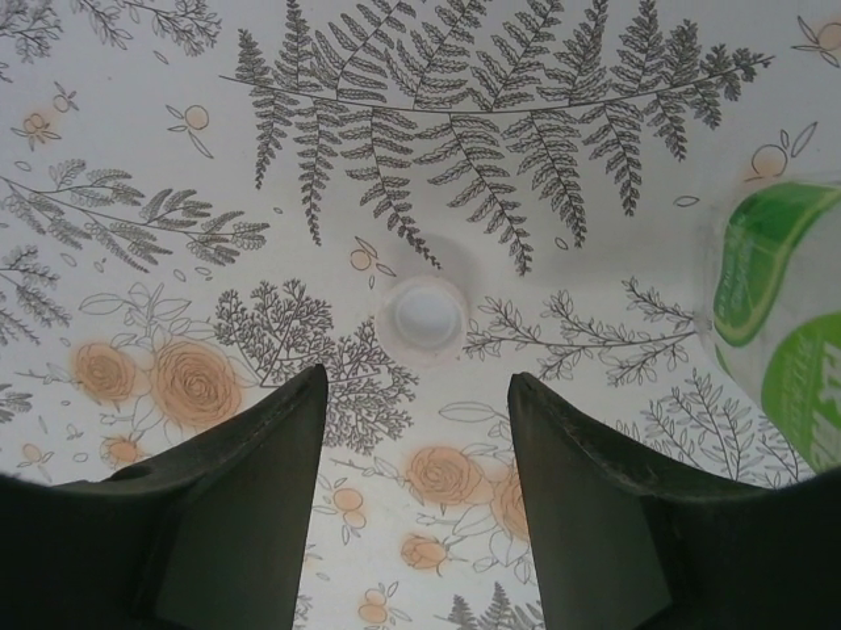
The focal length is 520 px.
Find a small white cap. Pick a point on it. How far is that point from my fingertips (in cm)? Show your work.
Where the fingertips would meet: at (417, 379), depth ≈ 14.9 cm
Small white cap: at (422, 315), depth ≈ 18.3 cm
Forward = object depth - fingertip depth = 18.3 - 14.9 = 3.4 cm
Right of the fingertips ≈ 0.2 cm
Down from the fingertips ≈ -1.8 cm
Straight-line distance = sqrt(forward^2 + right^2 + down^2) = sqrt(3.4^2 + 0.2^2 + (-1.8)^2) = 3.9 cm
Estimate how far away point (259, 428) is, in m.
0.096
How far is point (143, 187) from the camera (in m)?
0.187
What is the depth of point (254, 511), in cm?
8.5
